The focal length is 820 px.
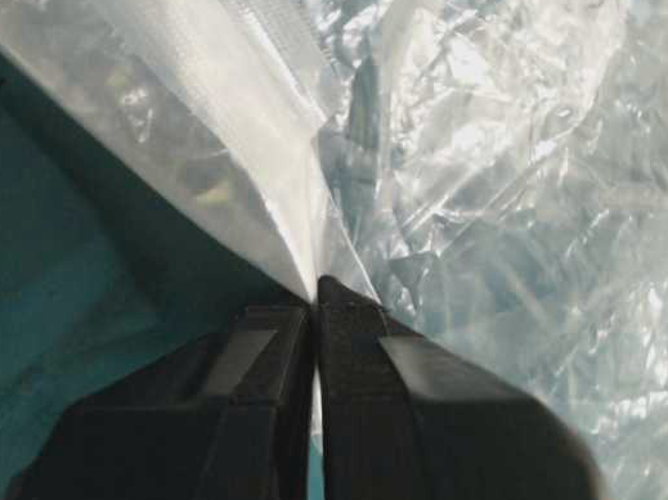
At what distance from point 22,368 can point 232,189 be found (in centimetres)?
5.0

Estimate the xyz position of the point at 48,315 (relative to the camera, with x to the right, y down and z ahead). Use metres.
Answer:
(-0.041, 0.009, 0.118)

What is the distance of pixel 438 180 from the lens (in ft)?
0.560

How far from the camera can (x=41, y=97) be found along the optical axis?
0.439 ft

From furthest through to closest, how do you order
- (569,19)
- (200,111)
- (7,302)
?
(569,19), (200,111), (7,302)

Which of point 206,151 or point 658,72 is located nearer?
point 206,151

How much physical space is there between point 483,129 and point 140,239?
75 mm

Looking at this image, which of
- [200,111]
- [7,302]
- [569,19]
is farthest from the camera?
[569,19]

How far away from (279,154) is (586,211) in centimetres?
7.6

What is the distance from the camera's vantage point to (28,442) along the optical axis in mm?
117

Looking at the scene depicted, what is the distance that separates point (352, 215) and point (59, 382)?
0.067 meters

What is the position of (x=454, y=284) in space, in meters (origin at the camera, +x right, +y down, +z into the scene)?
(0.026, 0.007, 0.174)

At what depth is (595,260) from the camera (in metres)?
0.188

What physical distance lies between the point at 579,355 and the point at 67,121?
0.122 metres

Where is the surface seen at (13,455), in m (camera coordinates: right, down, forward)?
(-0.046, 0.029, 0.116)

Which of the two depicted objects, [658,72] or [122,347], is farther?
[658,72]

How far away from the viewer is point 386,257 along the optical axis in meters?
0.166

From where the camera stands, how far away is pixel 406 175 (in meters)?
0.168

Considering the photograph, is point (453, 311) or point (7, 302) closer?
point (7, 302)

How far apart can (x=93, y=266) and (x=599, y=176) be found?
4.66 inches

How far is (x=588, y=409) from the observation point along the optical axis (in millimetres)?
190

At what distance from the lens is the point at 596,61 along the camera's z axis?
0.185 m

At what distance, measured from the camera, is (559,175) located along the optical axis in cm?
18.4
